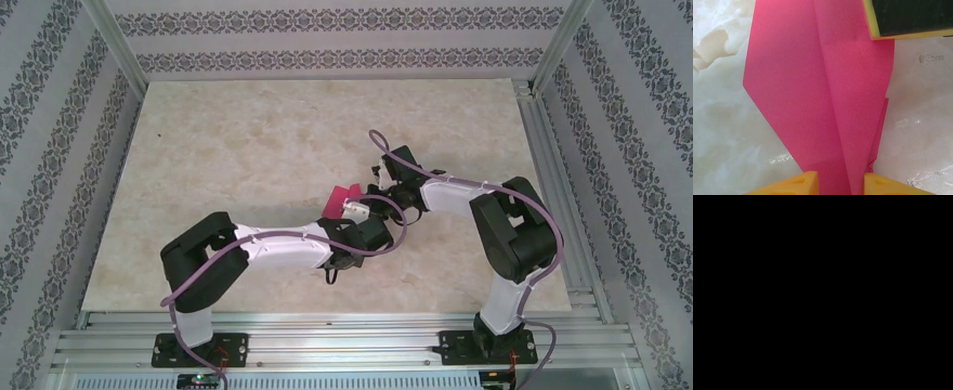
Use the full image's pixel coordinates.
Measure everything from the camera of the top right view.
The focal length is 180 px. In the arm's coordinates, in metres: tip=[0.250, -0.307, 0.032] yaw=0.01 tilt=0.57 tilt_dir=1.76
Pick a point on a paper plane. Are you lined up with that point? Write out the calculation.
Paper plane: at (828, 106)
Spot straight below the gripper: (844, 171)
Error right in the picture ≈ -0.010 m
Error up in the picture ≈ 0.040 m
Picture right, in the arm's axes = (cos(yaw), sin(yaw)) = (cos(0.01), sin(0.01)) = (1.000, 0.010)
Picture up, in the arm's axes = (-sin(yaw), cos(yaw)) = (-0.010, 1.000)
Move = error right × picture right + error up × picture up = -0.010 × (1.000, 0.010) + 0.040 × (-0.010, 1.000) = (-0.010, 0.040) m
Target = tip + move = (0.250, -0.307) + (-0.010, 0.040) = (0.240, -0.267) m
Distance to move = √((-0.010)² + 0.040²) = 0.041 m
Lined up (within 0.02 m)? 0.041 ≥ 0.02, so no
